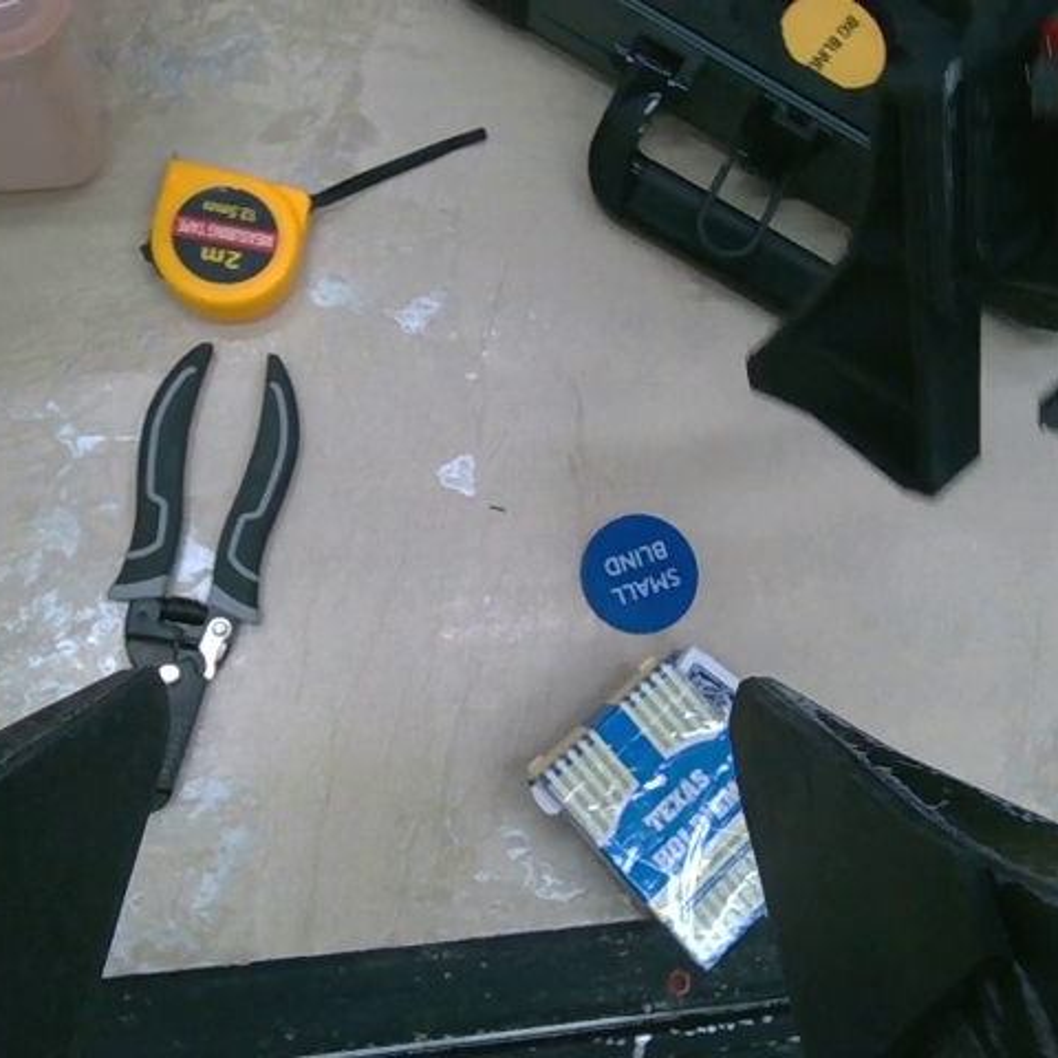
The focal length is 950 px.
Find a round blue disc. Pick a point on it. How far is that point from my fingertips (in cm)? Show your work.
Where the fingertips would meet: at (447, 690), depth ≈ 14.8 cm
Round blue disc: at (642, 560), depth ≈ 39.1 cm
Ahead = object depth - fingertip depth = 39.1 - 14.8 = 24.3 cm
Right of the fingertips ≈ 6.8 cm
Down from the fingertips ≈ -1.3 cm
Distance = √(ahead² + right² + down²) = √(24.3² + 6.8² + (-1.3)²) = 25.3 cm
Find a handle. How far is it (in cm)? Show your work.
Position in the image: (148, 567)
Edges: (137, 598), (188, 354)
Span in pixels = √((188 - 137)² + (598 - 354)²) = 249 px
Real span ≈ 9.6 cm
Distance = focal length · real span / span in pixels = 950 · 9.6 / 249 = 36.6 cm
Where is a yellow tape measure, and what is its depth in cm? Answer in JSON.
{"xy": [225, 241], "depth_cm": 36.6}
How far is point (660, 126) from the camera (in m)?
0.42
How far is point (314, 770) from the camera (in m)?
0.36
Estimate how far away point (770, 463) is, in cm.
40.9
